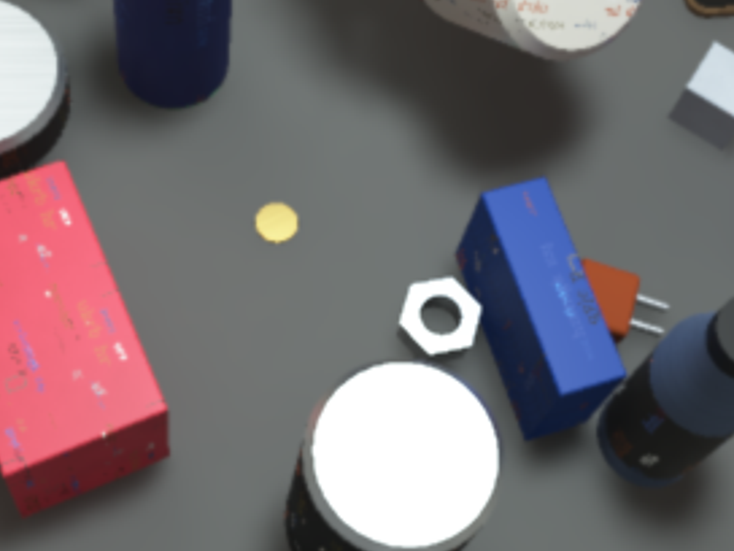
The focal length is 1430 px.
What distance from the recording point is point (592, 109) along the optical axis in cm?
70.8

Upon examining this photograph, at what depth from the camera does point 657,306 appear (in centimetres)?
66.2

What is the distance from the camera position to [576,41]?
1.936 ft

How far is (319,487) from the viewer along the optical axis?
1.673 ft

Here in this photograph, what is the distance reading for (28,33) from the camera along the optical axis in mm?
648

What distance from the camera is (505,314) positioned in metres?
0.617

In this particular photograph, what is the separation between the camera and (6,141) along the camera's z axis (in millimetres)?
629
